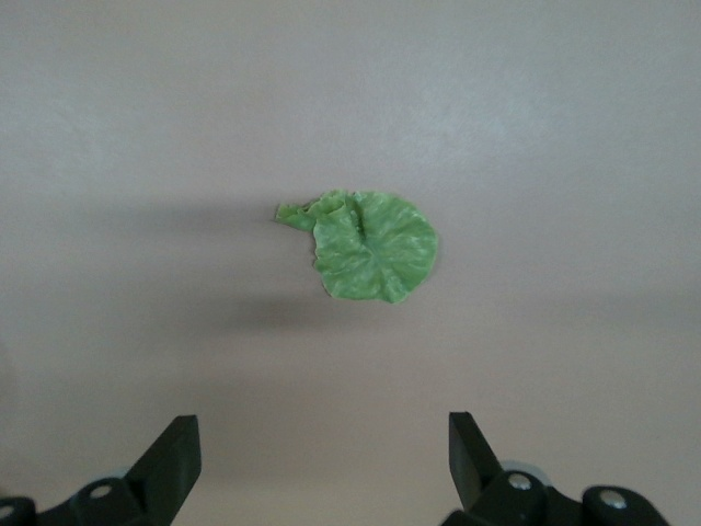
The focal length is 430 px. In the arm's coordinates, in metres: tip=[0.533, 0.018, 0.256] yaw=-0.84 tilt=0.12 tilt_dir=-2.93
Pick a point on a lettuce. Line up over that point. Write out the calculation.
Lettuce: at (370, 244)
Spot straight below the gripper: (355, 268)
Offset right in the picture ≈ 0.015 m
Offset up in the picture ≈ 0.023 m
Picture right, in the arm's axes = (cos(yaw), sin(yaw)) = (cos(-0.84), sin(-0.84)) = (0.667, -0.745)
Picture up, in the arm's axes = (-sin(yaw), cos(yaw)) = (0.745, 0.667)
Move = offset right * picture right + offset up * picture up = 0.015 * (0.667, -0.745) + 0.023 * (0.745, 0.667) = (0.027, 0.004) m
Target = tip + move = (0.533, 0.018) + (0.027, 0.004) = (0.560, 0.022) m
Distance to move = sqrt(0.027^2 + 0.004^2) = 0.027 m
Lined up already (within 0.02 m)? 0.027 >= 0.02, so no
